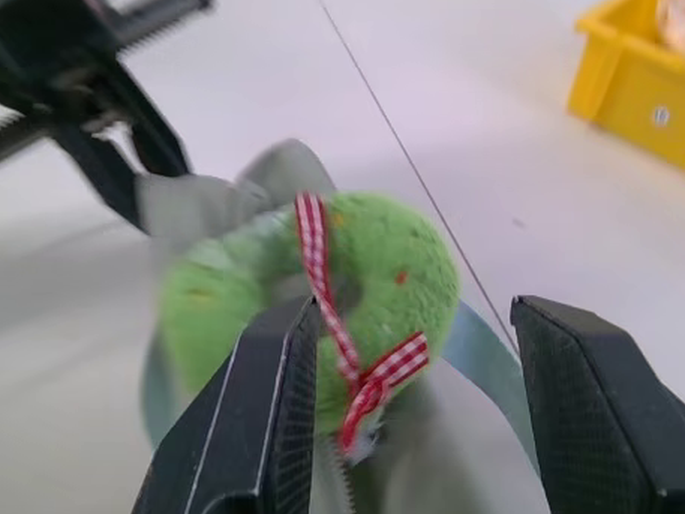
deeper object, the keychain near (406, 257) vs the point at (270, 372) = the keychain near (406, 257)
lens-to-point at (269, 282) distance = 16.3 cm
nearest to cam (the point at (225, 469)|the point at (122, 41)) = the point at (225, 469)
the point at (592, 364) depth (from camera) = 7.0 cm
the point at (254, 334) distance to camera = 7.9 cm
